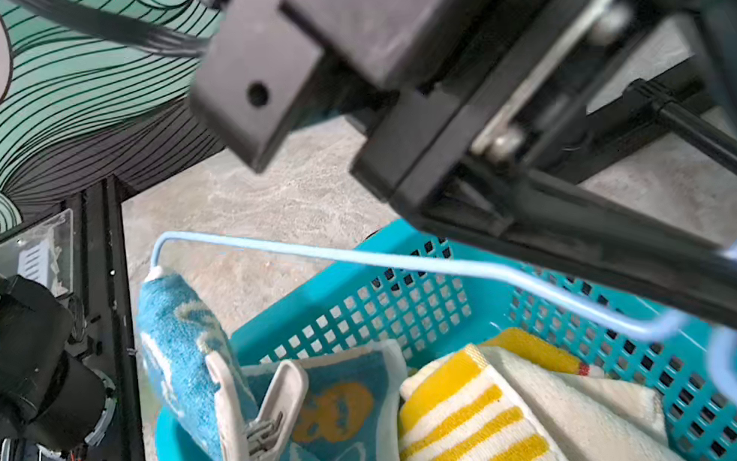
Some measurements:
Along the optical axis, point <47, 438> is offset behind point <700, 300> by 27 cm.
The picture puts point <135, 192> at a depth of 64 cm.
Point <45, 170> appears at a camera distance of 57 cm.
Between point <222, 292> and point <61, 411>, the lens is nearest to point <61, 411>.
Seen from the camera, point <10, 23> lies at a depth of 47 cm.
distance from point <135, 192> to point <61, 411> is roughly 34 cm
